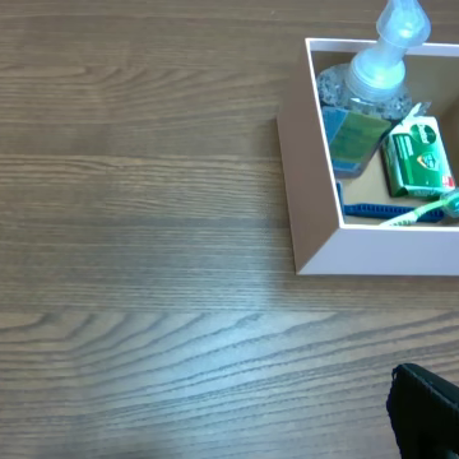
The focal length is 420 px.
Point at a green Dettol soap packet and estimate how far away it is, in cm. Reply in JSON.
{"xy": [418, 170], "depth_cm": 40.0}
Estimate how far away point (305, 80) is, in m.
0.356
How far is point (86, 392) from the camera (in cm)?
32.4
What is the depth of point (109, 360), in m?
0.336
